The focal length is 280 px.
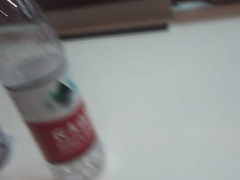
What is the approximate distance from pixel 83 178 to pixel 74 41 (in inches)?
19.63

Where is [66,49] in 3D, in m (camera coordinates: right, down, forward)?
(-0.133, -0.102, 0.703)

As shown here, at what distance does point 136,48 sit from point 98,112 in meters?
0.23

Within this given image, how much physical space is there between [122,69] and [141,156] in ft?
0.79

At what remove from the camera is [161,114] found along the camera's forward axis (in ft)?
1.24

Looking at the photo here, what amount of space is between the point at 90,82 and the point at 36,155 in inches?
7.26

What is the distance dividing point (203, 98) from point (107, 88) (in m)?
0.17

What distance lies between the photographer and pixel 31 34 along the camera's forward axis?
0.773 ft

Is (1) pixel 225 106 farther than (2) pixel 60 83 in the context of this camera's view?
Yes

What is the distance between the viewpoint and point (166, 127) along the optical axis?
1.161ft

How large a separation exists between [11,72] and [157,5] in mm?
551

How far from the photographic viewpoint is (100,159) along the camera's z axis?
31.3 centimetres

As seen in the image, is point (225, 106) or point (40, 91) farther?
point (225, 106)

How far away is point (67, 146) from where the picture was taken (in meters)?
0.28

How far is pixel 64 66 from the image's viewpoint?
260 mm

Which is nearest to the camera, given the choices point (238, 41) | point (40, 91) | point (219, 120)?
point (40, 91)

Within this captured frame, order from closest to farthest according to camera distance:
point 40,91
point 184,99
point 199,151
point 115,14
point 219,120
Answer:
point 40,91 → point 199,151 → point 219,120 → point 184,99 → point 115,14

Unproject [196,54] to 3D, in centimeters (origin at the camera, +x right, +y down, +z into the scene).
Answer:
(14.1, -6.6, 51.0)

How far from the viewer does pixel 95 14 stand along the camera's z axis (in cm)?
78.3

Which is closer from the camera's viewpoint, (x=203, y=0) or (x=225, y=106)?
(x=225, y=106)

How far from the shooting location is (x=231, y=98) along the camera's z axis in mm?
373

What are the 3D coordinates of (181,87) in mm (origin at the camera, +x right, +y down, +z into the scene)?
(95, -4, 425)

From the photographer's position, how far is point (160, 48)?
571 mm
